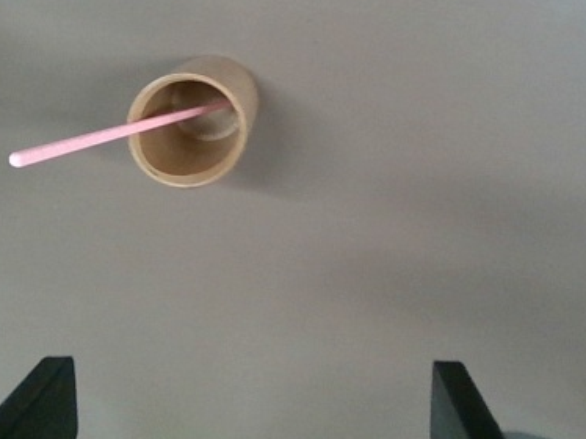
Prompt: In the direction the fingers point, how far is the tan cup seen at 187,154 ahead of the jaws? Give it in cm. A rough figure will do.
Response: 33 cm

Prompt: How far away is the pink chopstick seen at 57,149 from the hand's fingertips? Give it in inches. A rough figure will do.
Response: 9 in

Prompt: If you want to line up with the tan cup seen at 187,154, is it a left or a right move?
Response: left

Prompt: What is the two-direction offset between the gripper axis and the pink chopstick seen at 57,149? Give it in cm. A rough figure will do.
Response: 13 cm to the left, 4 cm up

